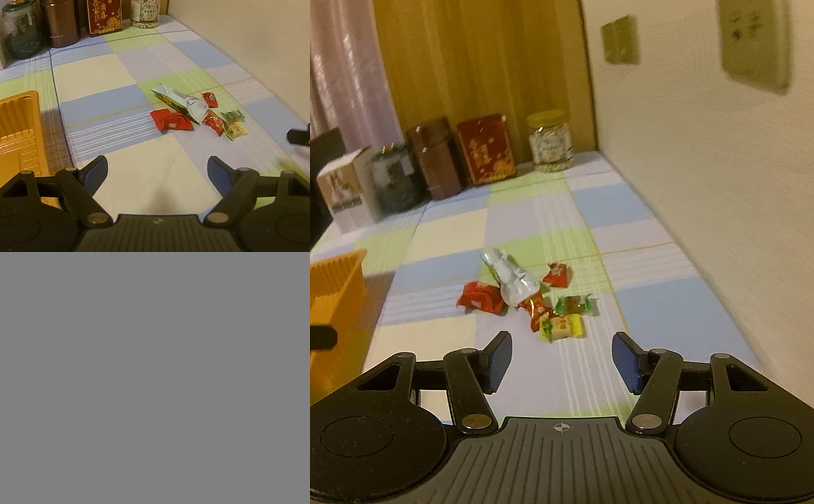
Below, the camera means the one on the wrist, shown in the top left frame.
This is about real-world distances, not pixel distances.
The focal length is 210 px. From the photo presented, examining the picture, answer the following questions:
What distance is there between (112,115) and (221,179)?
0.29 meters

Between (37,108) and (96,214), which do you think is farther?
(37,108)

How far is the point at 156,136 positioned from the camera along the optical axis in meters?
0.35

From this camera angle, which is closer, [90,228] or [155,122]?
[90,228]

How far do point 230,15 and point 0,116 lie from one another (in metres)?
0.60

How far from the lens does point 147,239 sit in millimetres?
54

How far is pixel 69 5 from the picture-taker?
45.8 centimetres

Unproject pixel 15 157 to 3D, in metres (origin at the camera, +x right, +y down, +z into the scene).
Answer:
(-0.239, 0.059, 0.291)

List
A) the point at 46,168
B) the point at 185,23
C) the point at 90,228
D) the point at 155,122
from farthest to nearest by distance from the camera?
the point at 185,23
the point at 155,122
the point at 46,168
the point at 90,228

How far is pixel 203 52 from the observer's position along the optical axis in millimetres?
553

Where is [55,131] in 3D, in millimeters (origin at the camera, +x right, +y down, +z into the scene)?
(-179, 12, 340)

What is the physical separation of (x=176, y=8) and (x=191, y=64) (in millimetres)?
329

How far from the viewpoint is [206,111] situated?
0.38 metres

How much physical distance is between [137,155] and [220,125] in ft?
0.51

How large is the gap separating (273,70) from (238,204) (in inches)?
18.67

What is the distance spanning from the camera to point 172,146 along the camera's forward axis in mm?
338

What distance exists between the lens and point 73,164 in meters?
0.30

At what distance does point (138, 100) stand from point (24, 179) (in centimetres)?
33.3

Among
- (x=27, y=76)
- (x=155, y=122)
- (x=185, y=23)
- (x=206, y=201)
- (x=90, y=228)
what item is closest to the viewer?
(x=90, y=228)

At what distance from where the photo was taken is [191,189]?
11.36 inches

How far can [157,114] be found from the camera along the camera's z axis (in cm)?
35.9

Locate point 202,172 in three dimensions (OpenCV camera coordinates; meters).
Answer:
(0.073, 0.073, 0.309)

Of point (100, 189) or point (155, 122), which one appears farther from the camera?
point (155, 122)
